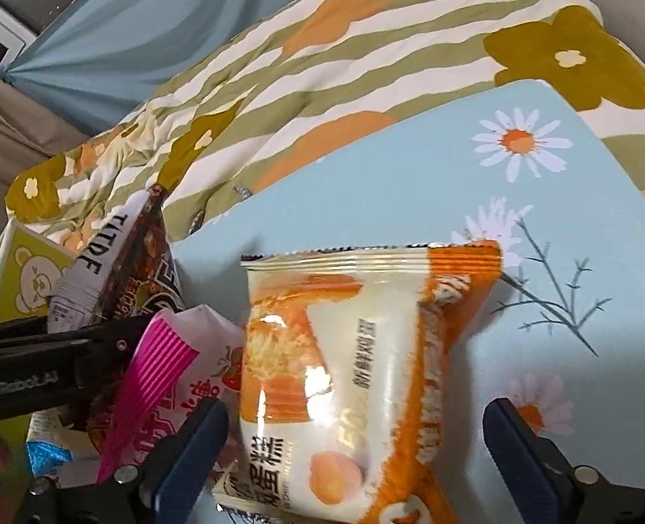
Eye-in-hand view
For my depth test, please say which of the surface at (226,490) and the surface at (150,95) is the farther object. the surface at (150,95)
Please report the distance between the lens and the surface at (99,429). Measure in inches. approximately 3.8 inches
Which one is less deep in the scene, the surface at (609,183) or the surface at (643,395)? the surface at (643,395)
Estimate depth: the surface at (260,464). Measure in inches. approximately 3.5 inches
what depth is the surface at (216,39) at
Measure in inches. approximately 45.6 inches
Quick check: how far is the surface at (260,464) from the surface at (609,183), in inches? approximately 7.4 inches
